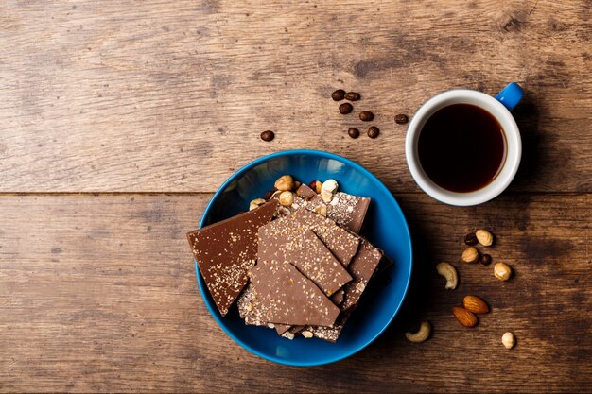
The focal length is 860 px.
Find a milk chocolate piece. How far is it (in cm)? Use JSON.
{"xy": [229, 252], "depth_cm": 66.7}
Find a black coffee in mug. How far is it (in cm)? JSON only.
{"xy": [461, 147], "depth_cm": 67.7}
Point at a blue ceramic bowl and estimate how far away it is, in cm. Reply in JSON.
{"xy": [375, 231], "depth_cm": 69.0}
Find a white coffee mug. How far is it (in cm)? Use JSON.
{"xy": [495, 111], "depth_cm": 66.2}
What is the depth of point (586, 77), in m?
0.697
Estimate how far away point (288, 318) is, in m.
0.654
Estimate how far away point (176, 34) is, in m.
0.718
